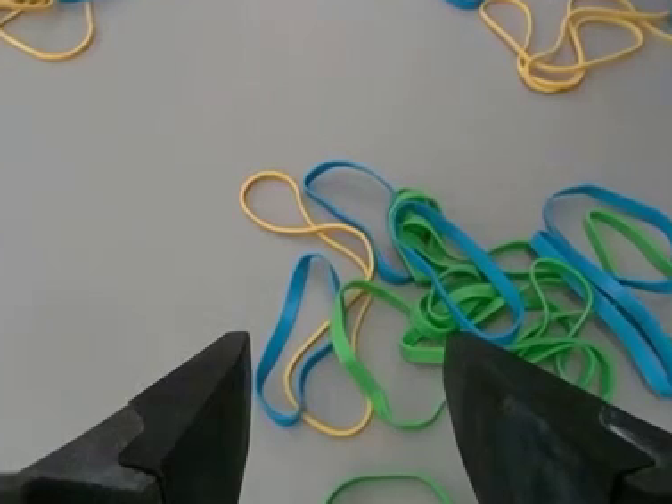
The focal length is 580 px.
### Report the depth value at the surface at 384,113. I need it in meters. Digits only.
0.309

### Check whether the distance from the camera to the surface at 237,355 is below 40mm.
No

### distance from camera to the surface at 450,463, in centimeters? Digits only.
22.0

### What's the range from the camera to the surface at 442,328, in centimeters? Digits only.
24.0

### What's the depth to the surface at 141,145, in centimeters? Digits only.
29.5

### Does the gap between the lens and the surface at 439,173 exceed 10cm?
Yes

